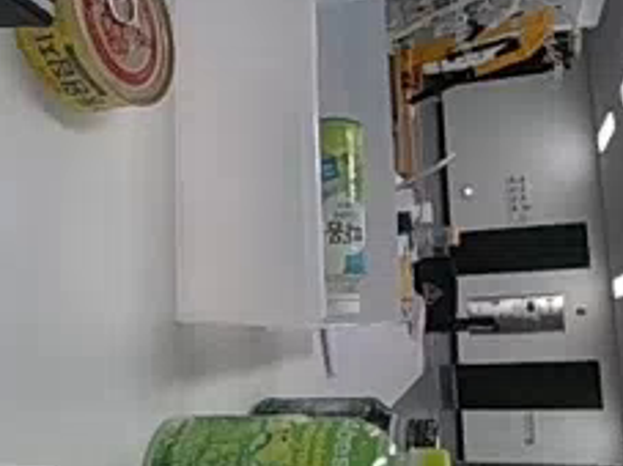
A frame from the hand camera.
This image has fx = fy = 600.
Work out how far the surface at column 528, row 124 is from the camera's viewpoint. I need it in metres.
6.239m.
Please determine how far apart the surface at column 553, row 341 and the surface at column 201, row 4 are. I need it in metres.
6.457m.
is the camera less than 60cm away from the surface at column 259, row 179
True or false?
True.
